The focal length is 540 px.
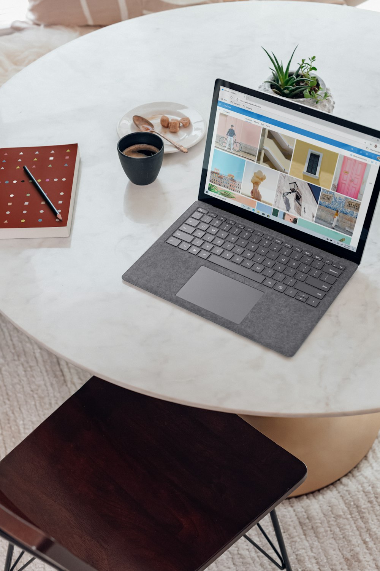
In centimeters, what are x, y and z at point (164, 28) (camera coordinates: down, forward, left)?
(-76, 159, 7)

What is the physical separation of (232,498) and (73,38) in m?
1.94

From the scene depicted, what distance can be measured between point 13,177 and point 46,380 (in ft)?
2.60

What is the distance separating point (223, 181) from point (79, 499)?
0.63 metres

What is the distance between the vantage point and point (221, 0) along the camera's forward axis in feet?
7.22

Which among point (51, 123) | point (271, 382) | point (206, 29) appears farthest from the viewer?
point (206, 29)

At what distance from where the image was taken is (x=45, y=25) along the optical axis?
2.25m

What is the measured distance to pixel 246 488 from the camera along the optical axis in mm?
942

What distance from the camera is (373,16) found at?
159cm

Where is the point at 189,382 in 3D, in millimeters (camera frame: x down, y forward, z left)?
(152, 844, 1)

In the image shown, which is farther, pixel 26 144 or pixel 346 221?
pixel 26 144

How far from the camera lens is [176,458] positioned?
98cm

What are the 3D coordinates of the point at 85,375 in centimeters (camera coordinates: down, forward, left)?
(29, 171, 33)

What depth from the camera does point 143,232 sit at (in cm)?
106

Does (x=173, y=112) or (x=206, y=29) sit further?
(x=206, y=29)

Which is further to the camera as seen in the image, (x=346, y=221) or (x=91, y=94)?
(x=91, y=94)

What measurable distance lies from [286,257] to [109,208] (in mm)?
376

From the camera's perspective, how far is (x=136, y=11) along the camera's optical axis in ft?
7.48

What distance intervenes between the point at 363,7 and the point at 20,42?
1505 millimetres

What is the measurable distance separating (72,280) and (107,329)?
13 centimetres

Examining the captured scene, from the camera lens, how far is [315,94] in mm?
1115

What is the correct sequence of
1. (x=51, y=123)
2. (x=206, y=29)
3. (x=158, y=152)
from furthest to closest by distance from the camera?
(x=206, y=29) → (x=51, y=123) → (x=158, y=152)

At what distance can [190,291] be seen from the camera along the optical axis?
96cm
